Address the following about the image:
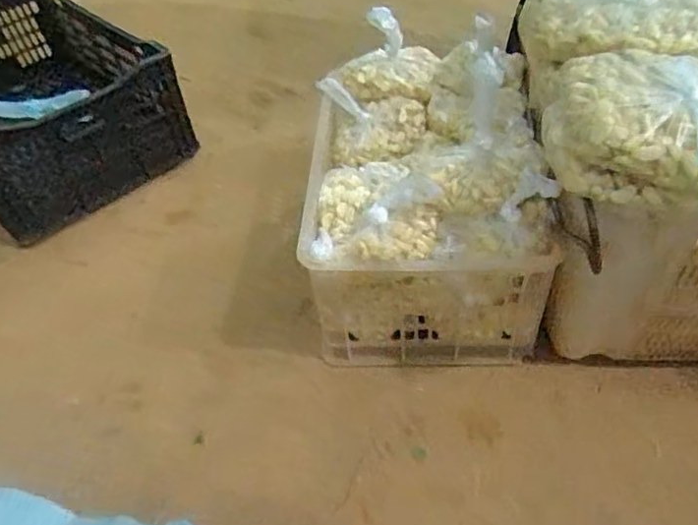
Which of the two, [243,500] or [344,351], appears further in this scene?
[344,351]

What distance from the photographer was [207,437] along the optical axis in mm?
823

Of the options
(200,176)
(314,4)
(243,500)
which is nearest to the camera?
(243,500)

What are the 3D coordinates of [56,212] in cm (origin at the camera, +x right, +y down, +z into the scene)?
(-57.6, -10.0, 119.0)

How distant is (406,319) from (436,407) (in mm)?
130

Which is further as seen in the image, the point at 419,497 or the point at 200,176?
the point at 200,176

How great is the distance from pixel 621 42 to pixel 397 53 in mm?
460

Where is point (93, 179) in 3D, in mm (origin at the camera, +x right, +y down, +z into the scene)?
(-515, -170, 1214)

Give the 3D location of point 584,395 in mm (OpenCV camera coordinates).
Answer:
(329, 186, 796)

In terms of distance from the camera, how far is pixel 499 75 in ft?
2.823

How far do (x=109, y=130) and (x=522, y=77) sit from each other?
2.694 ft

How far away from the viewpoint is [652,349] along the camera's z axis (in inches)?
31.10

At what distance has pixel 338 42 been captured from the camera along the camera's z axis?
1.525 metres

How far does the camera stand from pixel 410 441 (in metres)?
0.782

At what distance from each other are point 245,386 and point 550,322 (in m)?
0.445

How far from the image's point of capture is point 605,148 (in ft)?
1.664

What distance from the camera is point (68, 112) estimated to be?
120.5 centimetres

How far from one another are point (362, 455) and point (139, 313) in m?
0.477

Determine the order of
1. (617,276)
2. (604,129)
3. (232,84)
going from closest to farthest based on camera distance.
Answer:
(604,129)
(617,276)
(232,84)

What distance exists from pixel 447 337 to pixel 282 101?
79.0 centimetres

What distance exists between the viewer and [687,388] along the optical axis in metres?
0.769

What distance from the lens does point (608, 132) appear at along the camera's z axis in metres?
0.500

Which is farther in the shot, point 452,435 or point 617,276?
point 452,435
